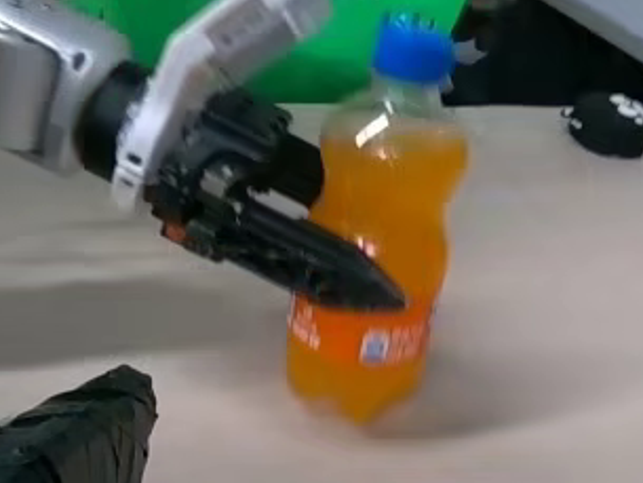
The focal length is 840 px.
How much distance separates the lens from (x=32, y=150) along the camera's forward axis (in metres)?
0.344

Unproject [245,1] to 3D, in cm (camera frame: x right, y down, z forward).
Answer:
(-2.7, -8.6, 31.3)

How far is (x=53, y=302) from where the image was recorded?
0.392 m

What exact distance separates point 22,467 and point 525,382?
332 mm

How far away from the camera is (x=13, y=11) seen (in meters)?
0.327

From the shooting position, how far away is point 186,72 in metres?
0.312

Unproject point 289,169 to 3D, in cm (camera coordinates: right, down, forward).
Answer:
(-1.2, -2.7, 33.4)

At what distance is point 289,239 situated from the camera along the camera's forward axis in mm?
309

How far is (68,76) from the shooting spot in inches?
12.84

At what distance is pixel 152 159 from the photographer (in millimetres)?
312

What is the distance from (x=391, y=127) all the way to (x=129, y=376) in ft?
0.698

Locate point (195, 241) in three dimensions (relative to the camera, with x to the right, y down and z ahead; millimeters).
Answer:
(-48, 1, 323)

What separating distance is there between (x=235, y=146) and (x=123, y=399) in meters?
0.228

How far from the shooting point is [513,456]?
13.20 inches

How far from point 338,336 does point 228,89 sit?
0.103 meters

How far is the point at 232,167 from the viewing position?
12.25 inches
